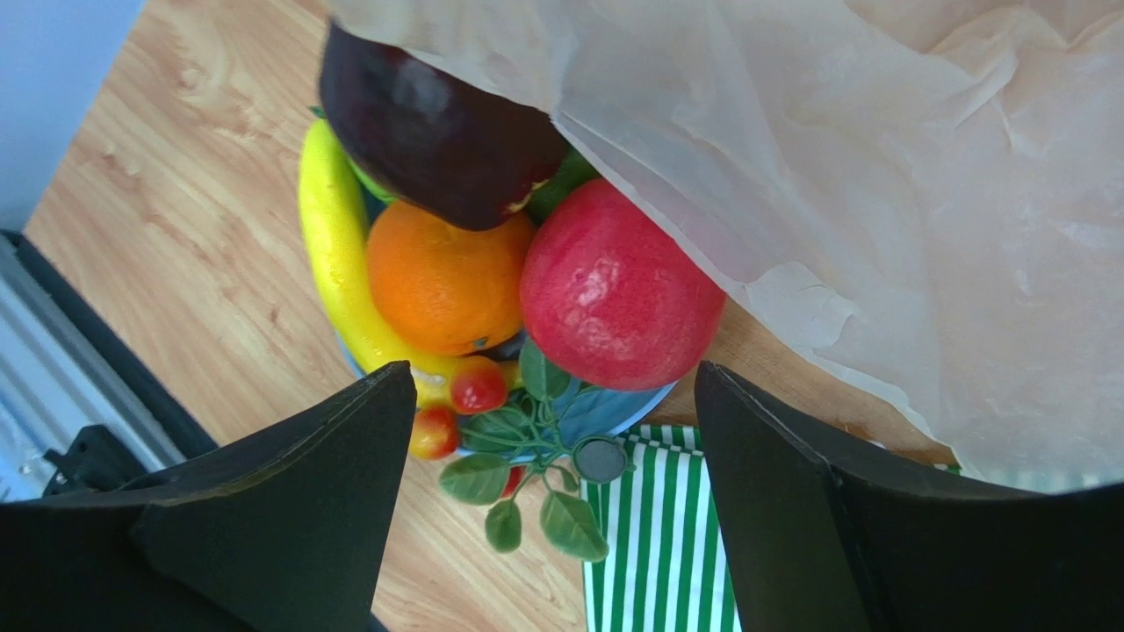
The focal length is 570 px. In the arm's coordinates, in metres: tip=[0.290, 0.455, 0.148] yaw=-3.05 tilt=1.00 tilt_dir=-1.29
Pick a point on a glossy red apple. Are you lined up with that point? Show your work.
Glossy red apple: pixel (614, 304)
Going straight down, the gripper lands at: (596, 375)
Gap right in the image ~ 0.008 m
Gap up in the image ~ 0.023 m
Image right, in the arm's axes = (cos(yaw), sin(yaw)) = (cos(-3.05), sin(-3.05)) = (-0.996, -0.091)
Image up, in the arm's axes = (-sin(yaw), cos(yaw)) = (0.091, -0.996)
Move = gap right * image right + gap up * image up = 0.008 * (-0.996, -0.091) + 0.023 * (0.091, -0.996) = (-0.006, -0.024) m
Goal = tip + move = (0.290, 0.455) + (-0.006, -0.024) = (0.284, 0.431) m
Distance to move = sqrt((-0.006)**2 + (-0.024)**2) = 0.025 m
Lined up (within 0.02 m)? 0.025 >= 0.02, so no
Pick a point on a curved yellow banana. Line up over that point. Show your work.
Curved yellow banana: pixel (330, 250)
Going straight down, the gripper lands at: (596, 375)
Gap right in the image ~ -0.127 m
Gap up in the image ~ 0.057 m
Image right, in the arm's axes = (cos(yaw), sin(yaw)) = (cos(-3.05), sin(-3.05)) = (-0.996, -0.091)
Image up, in the arm's axes = (-sin(yaw), cos(yaw)) = (0.091, -0.996)
Move = gap right * image right + gap up * image up = -0.127 * (-0.996, -0.091) + 0.057 * (0.091, -0.996) = (0.132, -0.045) m
Goal = tip + move = (0.290, 0.455) + (0.132, -0.045) = (0.422, 0.410) m
Distance to move = sqrt(0.132**2 + (-0.045)**2) = 0.139 m
Lined up to begin with (within 0.02 m)? 0.139 >= 0.02, so no
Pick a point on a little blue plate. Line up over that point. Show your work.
Little blue plate: pixel (601, 411)
Going straight down, the gripper lands at: (596, 375)
Gap right in the image ~ -0.011 m
Gap up in the image ~ -0.016 m
Image right, in the arm's axes = (cos(yaw), sin(yaw)) = (cos(-3.05), sin(-3.05)) = (-0.996, -0.091)
Image up, in the arm's axes = (-sin(yaw), cos(yaw)) = (0.091, -0.996)
Move = gap right * image right + gap up * image up = -0.011 * (-0.996, -0.091) + (-0.016) * (0.091, -0.996) = (0.009, 0.017) m
Goal = tip + move = (0.290, 0.455) + (0.009, 0.017) = (0.299, 0.472) m
Distance to move = sqrt(0.009**2 + 0.017**2) = 0.019 m
Lined up to begin with (within 0.02 m)? 0.019 < 0.02, so yes
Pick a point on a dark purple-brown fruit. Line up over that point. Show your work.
Dark purple-brown fruit: pixel (435, 125)
Going straight down, the gripper lands at: (596, 375)
Gap right in the image ~ -0.035 m
Gap up in the image ~ 0.074 m
Image right, in the arm's axes = (cos(yaw), sin(yaw)) = (cos(-3.05), sin(-3.05)) = (-0.996, -0.091)
Image up, in the arm's axes = (-sin(yaw), cos(yaw)) = (0.091, -0.996)
Move = gap right * image right + gap up * image up = -0.035 * (-0.996, -0.091) + 0.074 * (0.091, -0.996) = (0.042, -0.071) m
Goal = tip + move = (0.290, 0.455) + (0.042, -0.071) = (0.332, 0.384) m
Distance to move = sqrt(0.042**2 + (-0.071)**2) = 0.082 m
Lined up to begin with (within 0.02 m)? 0.082 >= 0.02, so no
